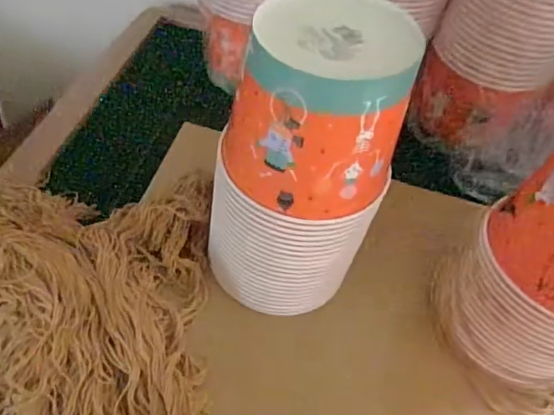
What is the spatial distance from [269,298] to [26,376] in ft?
0.839

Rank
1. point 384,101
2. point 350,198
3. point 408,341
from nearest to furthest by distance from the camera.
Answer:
point 384,101, point 350,198, point 408,341

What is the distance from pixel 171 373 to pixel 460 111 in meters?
0.517

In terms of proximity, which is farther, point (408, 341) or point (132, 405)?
point (408, 341)

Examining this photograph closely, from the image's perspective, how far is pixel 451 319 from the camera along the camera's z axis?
0.607m

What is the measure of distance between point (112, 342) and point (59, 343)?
50mm

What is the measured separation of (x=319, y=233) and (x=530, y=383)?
0.280m

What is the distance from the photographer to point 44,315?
0.475m

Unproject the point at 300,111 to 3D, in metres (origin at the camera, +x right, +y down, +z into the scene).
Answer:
(0.016, -0.071, 0.406)

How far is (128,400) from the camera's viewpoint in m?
0.482

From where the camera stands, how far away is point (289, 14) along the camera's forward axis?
436 millimetres

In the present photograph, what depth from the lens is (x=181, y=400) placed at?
1.622 ft

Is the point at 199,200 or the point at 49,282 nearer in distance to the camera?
the point at 49,282

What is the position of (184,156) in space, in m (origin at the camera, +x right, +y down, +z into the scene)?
(-0.125, -0.069, 0.711)

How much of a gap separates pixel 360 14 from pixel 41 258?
1.224ft

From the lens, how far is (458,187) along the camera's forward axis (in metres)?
0.756

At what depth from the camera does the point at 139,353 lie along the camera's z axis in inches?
19.55

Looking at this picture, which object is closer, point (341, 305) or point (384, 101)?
point (384, 101)

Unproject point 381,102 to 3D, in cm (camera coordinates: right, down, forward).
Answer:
(7.2, -7.5, 40.5)

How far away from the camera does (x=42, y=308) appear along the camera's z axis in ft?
1.564

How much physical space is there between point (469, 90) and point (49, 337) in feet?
2.005

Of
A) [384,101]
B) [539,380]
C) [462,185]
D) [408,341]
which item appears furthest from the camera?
[462,185]

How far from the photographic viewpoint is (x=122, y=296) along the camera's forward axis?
51.8cm
